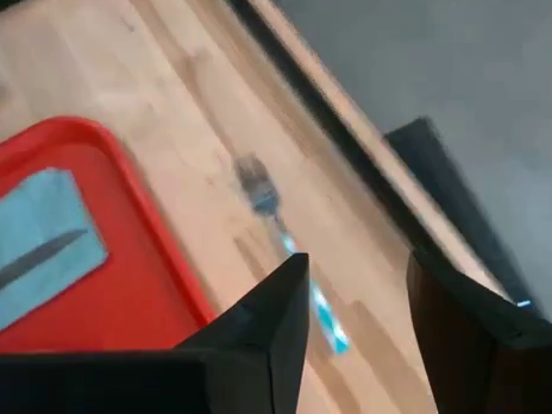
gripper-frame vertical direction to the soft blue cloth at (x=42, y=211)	Down.
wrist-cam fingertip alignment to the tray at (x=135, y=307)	Left by 186 mm; down by 165 mm.
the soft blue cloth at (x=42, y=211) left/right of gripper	Left.
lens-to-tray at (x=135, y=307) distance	361 mm.
